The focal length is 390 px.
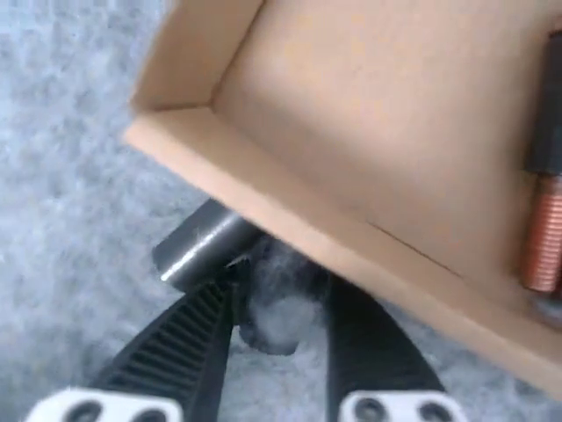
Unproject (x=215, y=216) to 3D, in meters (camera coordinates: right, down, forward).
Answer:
(-0.023, 0.002, 0.122)

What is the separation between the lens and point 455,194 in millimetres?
136

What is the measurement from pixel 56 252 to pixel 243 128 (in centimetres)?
7.8

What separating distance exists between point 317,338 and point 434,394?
0.067 metres

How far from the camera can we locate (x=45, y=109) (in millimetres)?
135

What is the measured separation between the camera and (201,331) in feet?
0.321

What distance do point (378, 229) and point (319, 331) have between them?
0.139 ft

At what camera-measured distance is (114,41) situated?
0.435ft

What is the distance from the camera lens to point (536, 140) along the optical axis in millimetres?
122

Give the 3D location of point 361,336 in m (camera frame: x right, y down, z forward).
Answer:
(0.018, 0.030, 0.097)

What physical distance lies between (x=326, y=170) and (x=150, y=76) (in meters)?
0.064

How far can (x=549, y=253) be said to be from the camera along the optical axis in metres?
0.123

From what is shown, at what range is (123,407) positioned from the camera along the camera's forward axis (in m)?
0.072

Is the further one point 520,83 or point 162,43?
point 520,83

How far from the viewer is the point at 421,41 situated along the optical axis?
13.2 centimetres

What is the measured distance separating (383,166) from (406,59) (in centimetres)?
3.6

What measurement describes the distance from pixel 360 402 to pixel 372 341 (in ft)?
0.067

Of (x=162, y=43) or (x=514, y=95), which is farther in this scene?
(x=514, y=95)

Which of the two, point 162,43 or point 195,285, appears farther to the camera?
point 195,285

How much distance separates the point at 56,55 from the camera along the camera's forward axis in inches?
5.25

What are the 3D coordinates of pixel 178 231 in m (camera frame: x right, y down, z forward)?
(-0.035, 0.006, 0.126)
